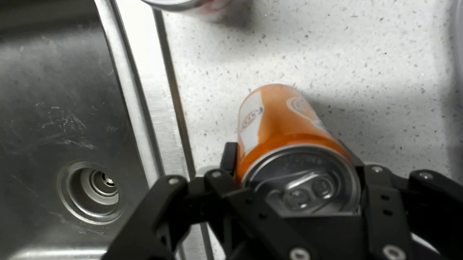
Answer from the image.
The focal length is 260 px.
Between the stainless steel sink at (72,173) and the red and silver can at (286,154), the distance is 0.427 m.
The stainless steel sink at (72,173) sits 0.430 m from the camera.
